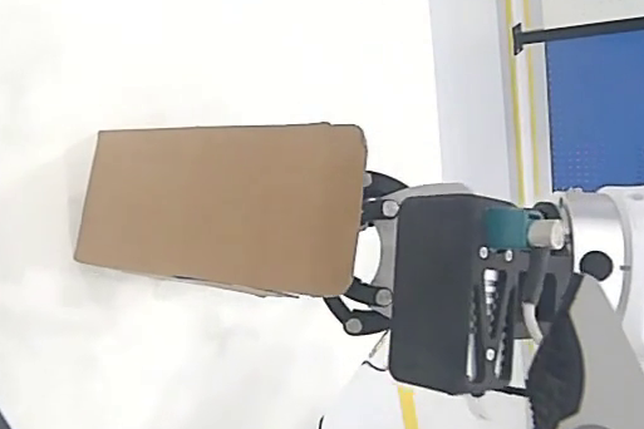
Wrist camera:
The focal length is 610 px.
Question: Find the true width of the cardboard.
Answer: 7.9 cm

